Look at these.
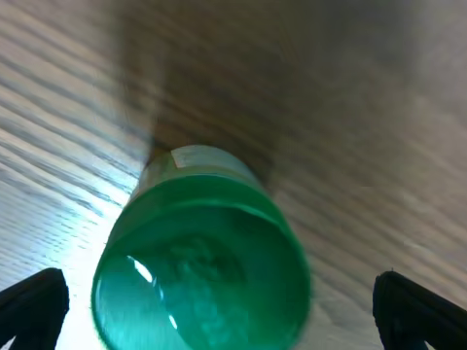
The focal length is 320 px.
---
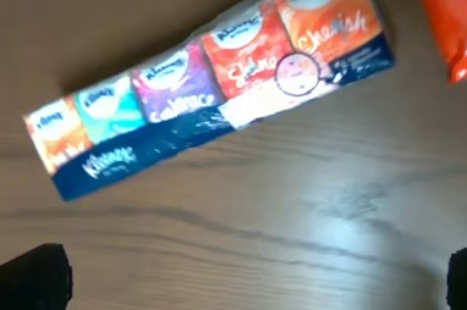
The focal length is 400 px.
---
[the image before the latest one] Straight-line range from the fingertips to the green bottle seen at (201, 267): 1.0 cm.
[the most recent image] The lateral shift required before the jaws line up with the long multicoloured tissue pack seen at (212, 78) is 2.8 cm to the left.
